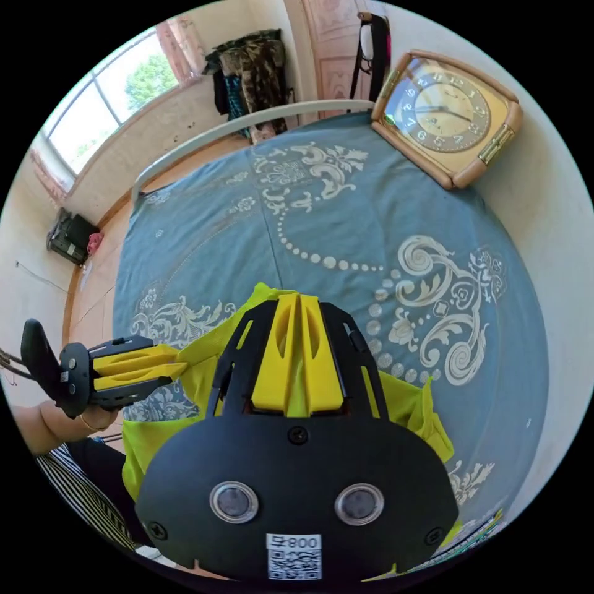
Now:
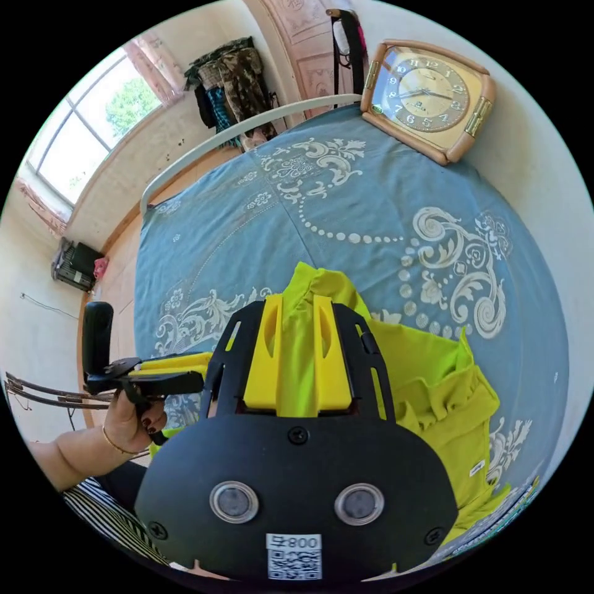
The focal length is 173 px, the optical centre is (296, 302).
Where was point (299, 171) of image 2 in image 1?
[290, 177]
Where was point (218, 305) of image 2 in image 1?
[186, 313]
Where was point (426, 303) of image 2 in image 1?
[393, 343]
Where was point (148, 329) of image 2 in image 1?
[123, 324]
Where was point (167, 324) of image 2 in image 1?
[141, 322]
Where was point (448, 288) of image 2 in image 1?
[422, 329]
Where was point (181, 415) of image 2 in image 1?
[148, 411]
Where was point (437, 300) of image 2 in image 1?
[407, 341]
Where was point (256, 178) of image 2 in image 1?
[245, 180]
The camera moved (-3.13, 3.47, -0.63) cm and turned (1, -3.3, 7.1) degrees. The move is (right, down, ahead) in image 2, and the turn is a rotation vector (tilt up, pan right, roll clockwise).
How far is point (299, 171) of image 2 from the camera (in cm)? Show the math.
In image 1: (290, 177)
Lens distortion: too large to triangulate
Depth by eye ≈ 29.1 cm
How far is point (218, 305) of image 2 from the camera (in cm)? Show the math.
In image 1: (186, 313)
Lens distortion: too large to triangulate
Depth by eye ≈ 24.0 cm
